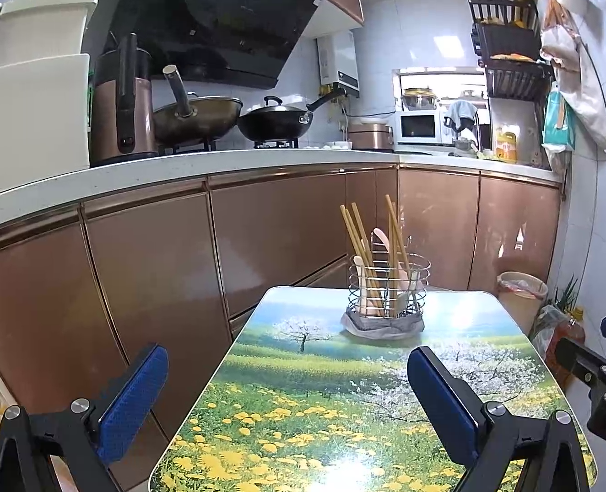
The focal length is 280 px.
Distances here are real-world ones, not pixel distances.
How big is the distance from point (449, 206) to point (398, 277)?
3.310 feet

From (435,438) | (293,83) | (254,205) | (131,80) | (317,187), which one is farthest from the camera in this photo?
(293,83)

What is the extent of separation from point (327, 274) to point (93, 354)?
2.422ft

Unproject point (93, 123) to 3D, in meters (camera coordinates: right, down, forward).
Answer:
(-0.400, -0.248, 0.395)

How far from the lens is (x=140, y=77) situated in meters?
0.418

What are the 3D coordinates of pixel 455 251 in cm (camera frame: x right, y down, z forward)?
(79.1, 2.0, 130.8)

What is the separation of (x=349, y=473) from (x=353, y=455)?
26 mm

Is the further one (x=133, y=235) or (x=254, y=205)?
(x=254, y=205)

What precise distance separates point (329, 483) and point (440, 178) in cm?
137.0

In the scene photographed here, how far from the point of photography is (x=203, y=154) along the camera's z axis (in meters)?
0.499

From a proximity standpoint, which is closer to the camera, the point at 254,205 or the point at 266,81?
the point at 254,205

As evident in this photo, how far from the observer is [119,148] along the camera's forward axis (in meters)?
0.405

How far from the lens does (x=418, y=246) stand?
4.720 ft

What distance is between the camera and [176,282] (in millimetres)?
502

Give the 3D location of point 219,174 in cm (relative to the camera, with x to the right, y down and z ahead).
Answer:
(-17.0, -14.8, 54.7)

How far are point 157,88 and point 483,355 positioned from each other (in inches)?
50.51

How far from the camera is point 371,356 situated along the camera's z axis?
433 millimetres

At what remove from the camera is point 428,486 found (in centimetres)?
19.8

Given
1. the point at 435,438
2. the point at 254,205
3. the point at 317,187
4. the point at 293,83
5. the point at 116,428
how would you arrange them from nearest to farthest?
the point at 116,428 → the point at 435,438 → the point at 254,205 → the point at 317,187 → the point at 293,83

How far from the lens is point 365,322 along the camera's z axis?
0.476 meters

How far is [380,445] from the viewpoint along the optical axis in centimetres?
26.6

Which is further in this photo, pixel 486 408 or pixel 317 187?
pixel 317 187

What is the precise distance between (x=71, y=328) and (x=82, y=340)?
3.2cm
